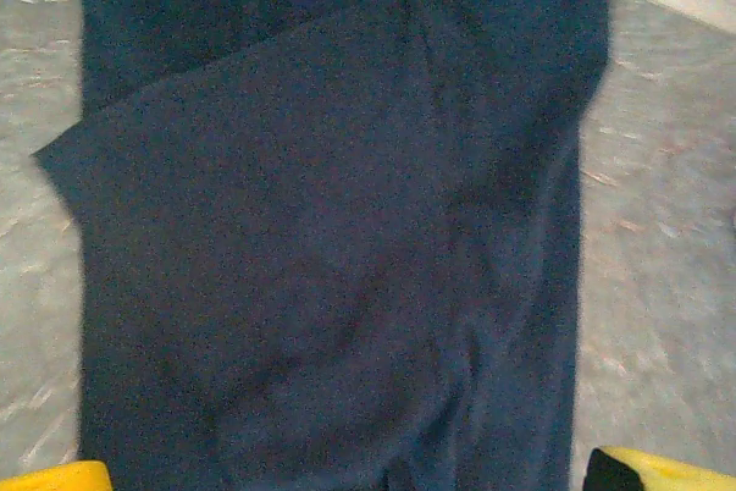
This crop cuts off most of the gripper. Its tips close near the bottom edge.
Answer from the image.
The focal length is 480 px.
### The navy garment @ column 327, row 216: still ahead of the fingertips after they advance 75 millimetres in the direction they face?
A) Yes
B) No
A)

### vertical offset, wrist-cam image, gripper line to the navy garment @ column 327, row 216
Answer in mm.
Up by 6 millimetres

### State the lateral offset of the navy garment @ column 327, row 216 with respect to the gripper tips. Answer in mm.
Left by 9 millimetres

